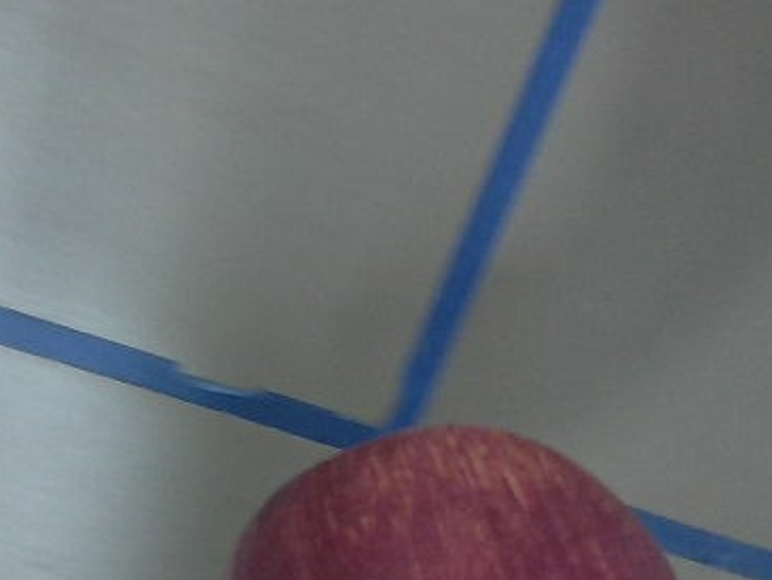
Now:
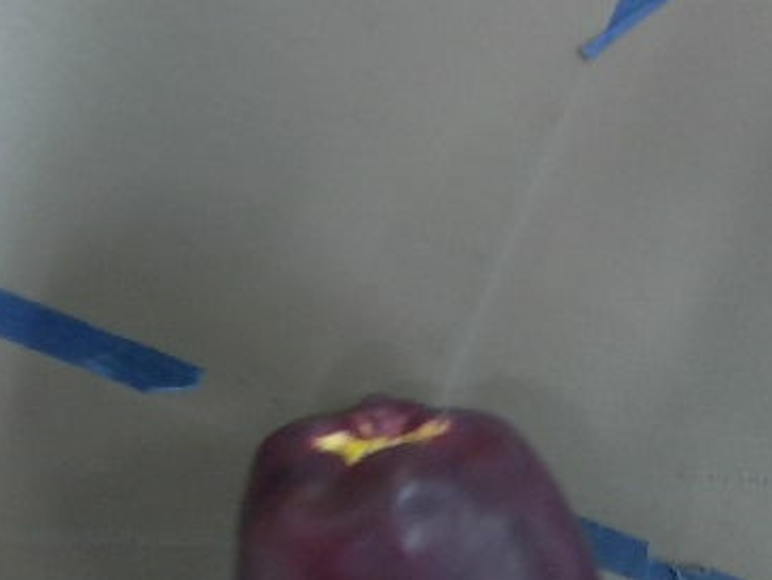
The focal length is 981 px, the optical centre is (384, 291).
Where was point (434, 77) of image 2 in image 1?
out of view
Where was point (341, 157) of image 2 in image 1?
out of view
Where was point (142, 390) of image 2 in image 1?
out of view
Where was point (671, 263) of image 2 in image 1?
out of view
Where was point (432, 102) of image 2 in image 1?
out of view
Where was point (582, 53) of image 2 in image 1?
out of view
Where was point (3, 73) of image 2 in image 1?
out of view
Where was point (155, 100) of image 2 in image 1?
out of view
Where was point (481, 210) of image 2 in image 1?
out of view
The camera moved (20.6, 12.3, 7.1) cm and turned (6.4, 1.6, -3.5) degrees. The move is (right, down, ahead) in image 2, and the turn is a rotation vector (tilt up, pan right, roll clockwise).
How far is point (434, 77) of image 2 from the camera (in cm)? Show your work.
In image 1: out of view, so can't triangulate
Depth by eye: about 21.0 cm
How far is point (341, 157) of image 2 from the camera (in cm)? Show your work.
In image 1: out of view, so can't triangulate
Depth by eye: about 21.1 cm
